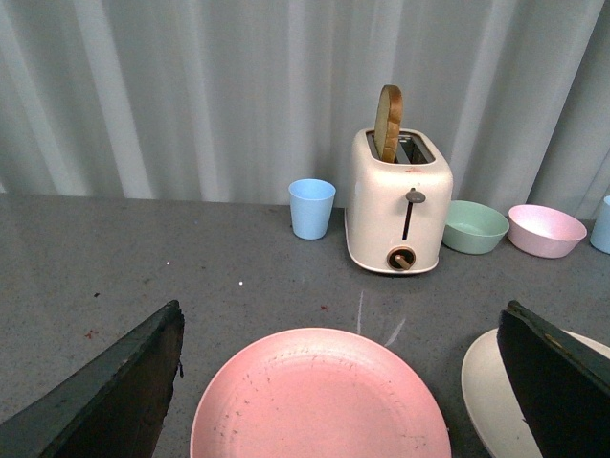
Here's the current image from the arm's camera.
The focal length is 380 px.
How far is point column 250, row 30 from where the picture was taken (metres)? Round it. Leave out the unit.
0.62
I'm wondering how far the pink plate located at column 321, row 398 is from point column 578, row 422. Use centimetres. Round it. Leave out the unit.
35
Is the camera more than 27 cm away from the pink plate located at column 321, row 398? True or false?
True.
